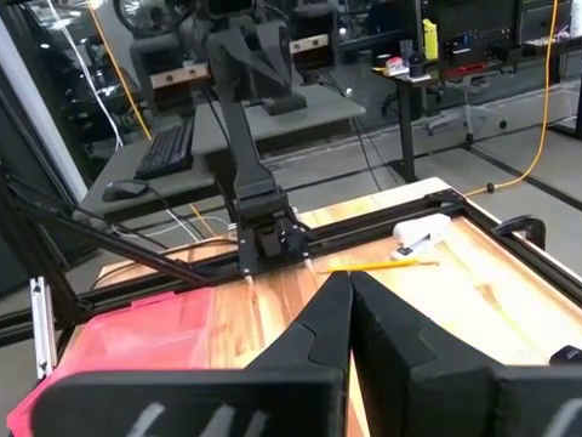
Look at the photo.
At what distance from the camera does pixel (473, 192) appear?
2.584 metres
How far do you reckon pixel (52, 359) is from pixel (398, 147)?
3.311 metres
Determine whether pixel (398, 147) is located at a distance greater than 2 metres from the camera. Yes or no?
yes
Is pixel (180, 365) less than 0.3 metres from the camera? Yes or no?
no
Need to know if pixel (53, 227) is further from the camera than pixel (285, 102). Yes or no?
no
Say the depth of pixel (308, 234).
0.753 metres
